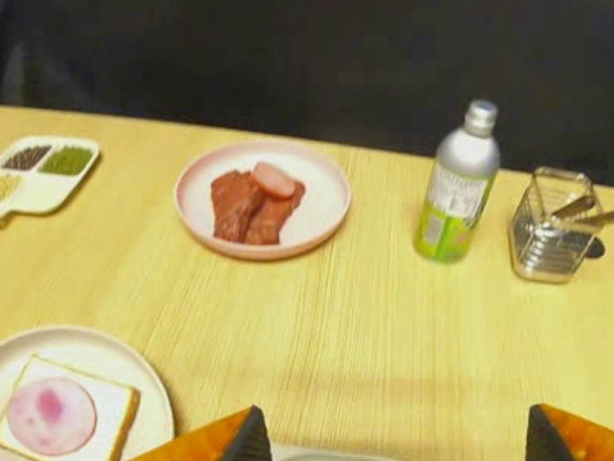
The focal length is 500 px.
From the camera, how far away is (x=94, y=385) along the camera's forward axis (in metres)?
0.36

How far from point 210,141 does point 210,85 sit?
0.12 m

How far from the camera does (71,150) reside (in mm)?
661

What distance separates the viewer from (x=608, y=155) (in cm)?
65.0

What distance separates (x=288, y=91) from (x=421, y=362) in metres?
0.51

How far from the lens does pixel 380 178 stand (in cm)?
68.1

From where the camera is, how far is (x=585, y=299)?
1.579ft

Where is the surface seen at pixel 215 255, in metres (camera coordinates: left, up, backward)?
(0.100, -0.030, -0.537)

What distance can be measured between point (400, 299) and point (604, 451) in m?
0.39

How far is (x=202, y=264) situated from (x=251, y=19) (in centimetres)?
42.1

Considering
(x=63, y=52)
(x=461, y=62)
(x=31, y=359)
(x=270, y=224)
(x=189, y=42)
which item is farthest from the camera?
(x=63, y=52)

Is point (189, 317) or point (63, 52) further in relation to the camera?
point (63, 52)

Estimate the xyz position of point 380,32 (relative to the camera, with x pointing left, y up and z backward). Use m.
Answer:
(-0.092, 0.311, -0.636)

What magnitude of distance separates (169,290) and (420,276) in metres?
0.26

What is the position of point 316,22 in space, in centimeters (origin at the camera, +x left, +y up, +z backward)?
(-0.2, 33.4, -65.3)

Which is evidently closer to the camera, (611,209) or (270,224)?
(270,224)

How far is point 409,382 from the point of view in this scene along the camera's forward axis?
1.339 feet

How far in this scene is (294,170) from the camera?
26.01 inches

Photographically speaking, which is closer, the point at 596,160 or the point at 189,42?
the point at 596,160

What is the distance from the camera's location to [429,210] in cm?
49.9

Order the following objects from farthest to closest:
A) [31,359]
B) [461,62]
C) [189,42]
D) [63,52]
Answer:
[63,52], [189,42], [461,62], [31,359]

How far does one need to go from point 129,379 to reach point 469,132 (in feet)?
1.26

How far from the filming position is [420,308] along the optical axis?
0.48m
